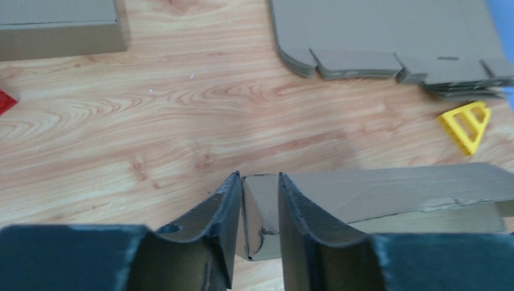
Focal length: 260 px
If the image were mirrored left to right before planning, on which side, left or right, would the paper box seen at (436,198) appear?
=> left
A person stands in front of the camera, facing it. Which of their hands, right or left, is farther from the paper box seen at (436,198)?
=> right
Swiping the red toy brick seen at (8,101) toward the gripper: right or left, from the camera's view?
=> right
